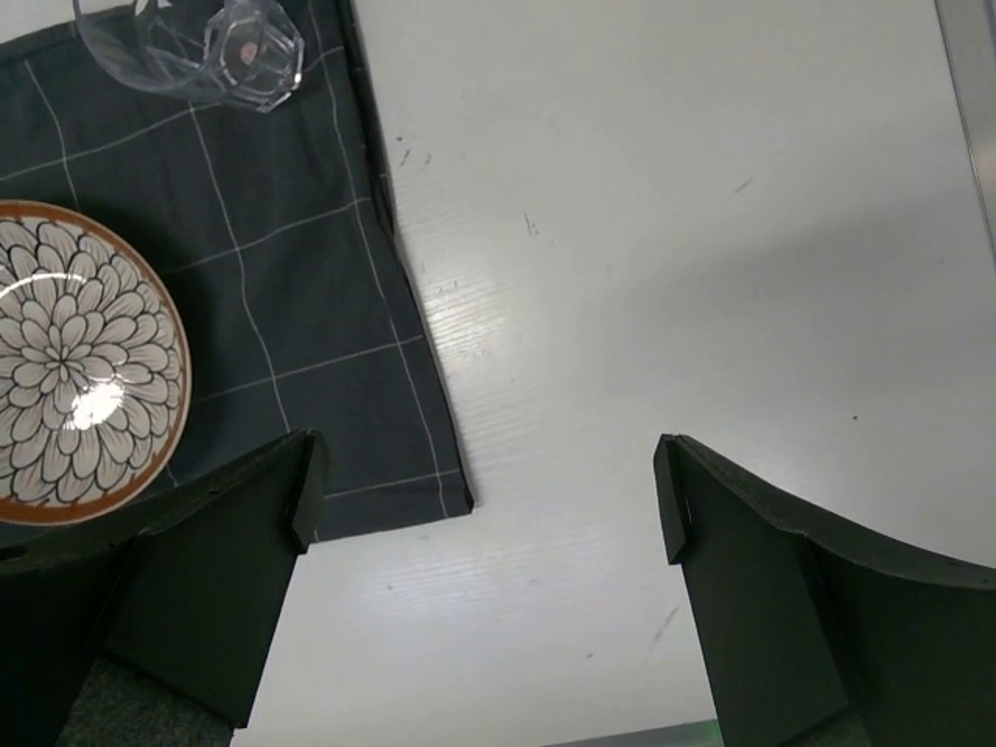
1. right of the claw: the cloth at pixel [257, 213]? Write 1 for yes and 0 for no.
0
2. Compute the lateral displacement of the plate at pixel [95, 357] from the center of the fingertips. Give it in cm.
Left: 28.2 cm.
3. What's the approach-axis offset to the plate from the fingertips? Give it in cm.
19.1 cm.
4. How far must the jaws travel forward to reach the level of the cloth at pixel [257, 213]? Give it in cm.
23.8 cm.
